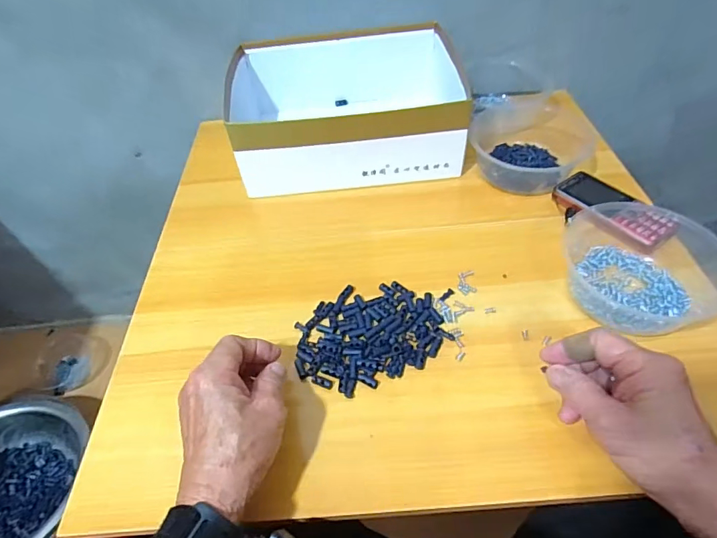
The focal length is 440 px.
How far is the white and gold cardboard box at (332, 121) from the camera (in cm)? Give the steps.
Endpoints: (225, 123), (470, 96)
True size ≈ 34.7 cm
Size in the image = √((470 − 225)² + (123 − 96)²) = 246 px
Depth = focal length × true size / size in the image = 440 × 34.7 / 246 = 62.1 cm
